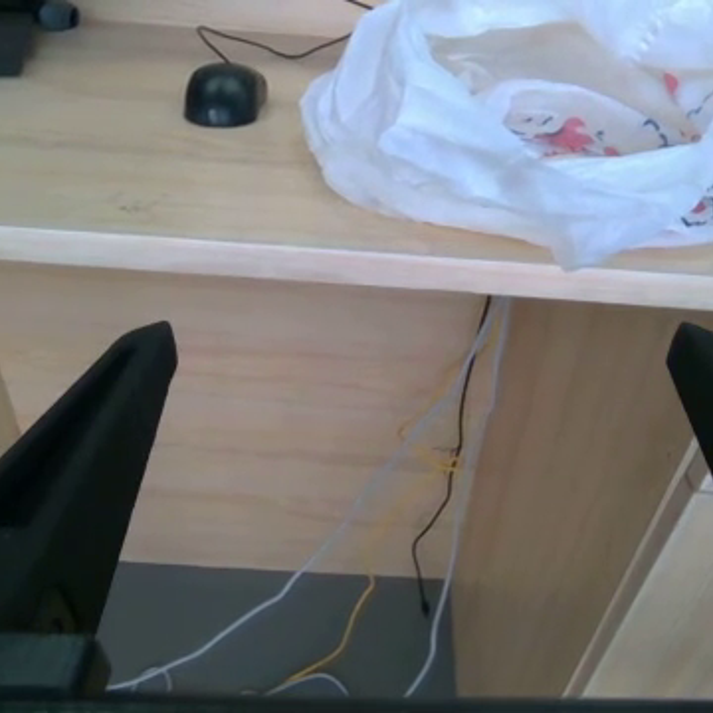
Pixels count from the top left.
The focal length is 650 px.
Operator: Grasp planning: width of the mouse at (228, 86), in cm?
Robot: roughly 5.5 cm
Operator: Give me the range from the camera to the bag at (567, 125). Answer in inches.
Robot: roughly 18.3 in
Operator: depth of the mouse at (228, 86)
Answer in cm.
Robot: roughly 44.2 cm
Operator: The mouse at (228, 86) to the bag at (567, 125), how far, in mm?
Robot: roughly 241 mm
